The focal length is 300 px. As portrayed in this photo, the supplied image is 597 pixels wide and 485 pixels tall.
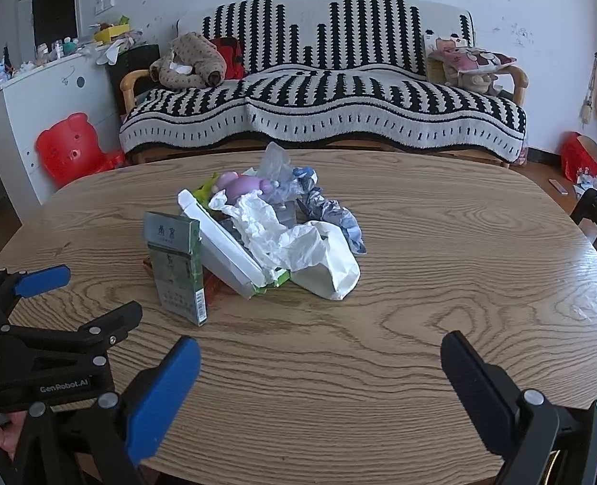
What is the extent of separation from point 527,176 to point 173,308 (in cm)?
196.9

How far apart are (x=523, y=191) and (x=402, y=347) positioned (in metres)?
0.419

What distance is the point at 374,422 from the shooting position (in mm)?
184

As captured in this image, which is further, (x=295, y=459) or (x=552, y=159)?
(x=552, y=159)

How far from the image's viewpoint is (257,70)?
1294 mm

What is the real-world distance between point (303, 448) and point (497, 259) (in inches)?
11.86

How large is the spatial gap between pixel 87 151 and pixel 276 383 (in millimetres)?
1419

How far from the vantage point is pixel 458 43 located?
3.453ft

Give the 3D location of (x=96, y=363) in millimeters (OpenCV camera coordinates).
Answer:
(-98, 56, 106)

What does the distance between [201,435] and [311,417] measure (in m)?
0.088

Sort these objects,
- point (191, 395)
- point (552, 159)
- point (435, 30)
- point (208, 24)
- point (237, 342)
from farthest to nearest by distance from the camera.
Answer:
point (552, 159) > point (208, 24) > point (435, 30) > point (237, 342) > point (191, 395)

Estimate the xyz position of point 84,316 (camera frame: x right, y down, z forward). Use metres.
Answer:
(-0.261, 0.085, 0.276)

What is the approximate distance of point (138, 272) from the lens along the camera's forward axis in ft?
1.076

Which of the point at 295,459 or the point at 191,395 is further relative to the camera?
the point at 191,395

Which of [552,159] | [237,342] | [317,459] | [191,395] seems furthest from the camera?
[552,159]

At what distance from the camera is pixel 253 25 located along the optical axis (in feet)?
3.961

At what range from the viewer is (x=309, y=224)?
27.3 cm

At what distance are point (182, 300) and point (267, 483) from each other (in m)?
0.176

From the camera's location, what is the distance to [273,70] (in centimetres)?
128.5

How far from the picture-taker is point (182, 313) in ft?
0.868

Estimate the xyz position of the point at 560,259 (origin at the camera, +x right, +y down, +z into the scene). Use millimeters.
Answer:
(362, 19, 285)

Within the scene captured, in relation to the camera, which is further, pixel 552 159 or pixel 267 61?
pixel 552 159

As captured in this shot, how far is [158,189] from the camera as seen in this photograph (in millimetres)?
489
